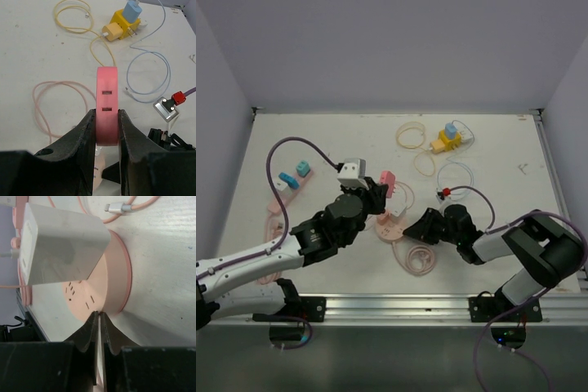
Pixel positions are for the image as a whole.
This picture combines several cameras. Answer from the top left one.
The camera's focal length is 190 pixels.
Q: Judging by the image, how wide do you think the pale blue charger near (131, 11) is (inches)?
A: Roughly 1.7 inches.
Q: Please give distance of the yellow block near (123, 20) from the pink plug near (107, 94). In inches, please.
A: Roughly 16.2 inches.
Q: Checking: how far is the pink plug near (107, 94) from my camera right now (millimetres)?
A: Roughly 137 millimetres.
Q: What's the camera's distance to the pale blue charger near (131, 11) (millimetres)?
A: Roughly 486 millimetres.
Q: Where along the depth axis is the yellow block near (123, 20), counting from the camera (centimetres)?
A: Roughly 50.8 centimetres.
